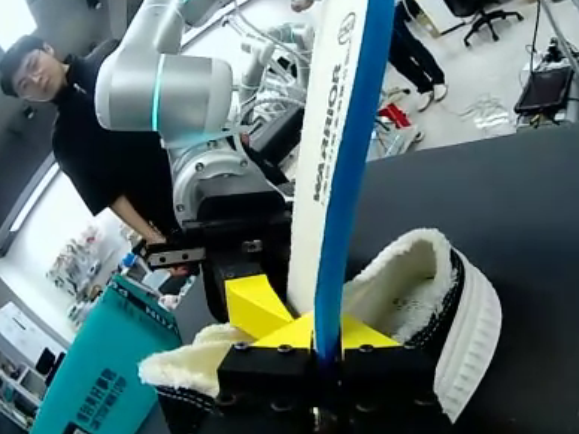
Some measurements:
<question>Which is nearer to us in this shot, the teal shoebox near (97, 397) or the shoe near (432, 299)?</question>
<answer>the shoe</answer>
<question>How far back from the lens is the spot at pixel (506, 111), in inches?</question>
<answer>approx. 54.5 inches</answer>
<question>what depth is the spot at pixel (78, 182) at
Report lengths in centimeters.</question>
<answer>approx. 84.8 centimeters</answer>
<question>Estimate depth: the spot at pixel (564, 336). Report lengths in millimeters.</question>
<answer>approx. 94 millimeters</answer>
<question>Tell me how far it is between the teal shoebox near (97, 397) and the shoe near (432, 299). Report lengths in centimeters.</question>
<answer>approx. 45.8 centimeters</answer>
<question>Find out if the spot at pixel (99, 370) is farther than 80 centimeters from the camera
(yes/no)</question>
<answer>no</answer>
